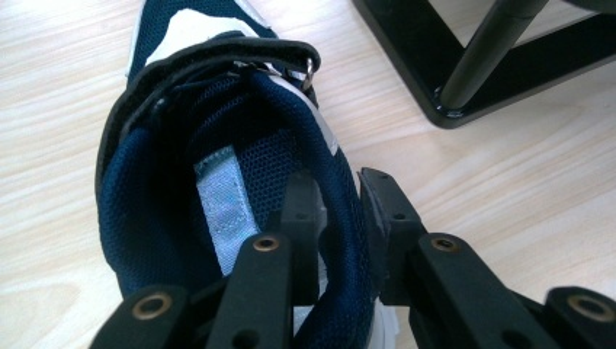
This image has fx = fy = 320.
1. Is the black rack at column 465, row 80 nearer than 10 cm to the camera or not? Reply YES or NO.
NO
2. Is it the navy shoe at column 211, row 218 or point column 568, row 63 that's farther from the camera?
point column 568, row 63
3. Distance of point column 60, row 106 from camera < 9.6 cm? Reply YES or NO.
NO
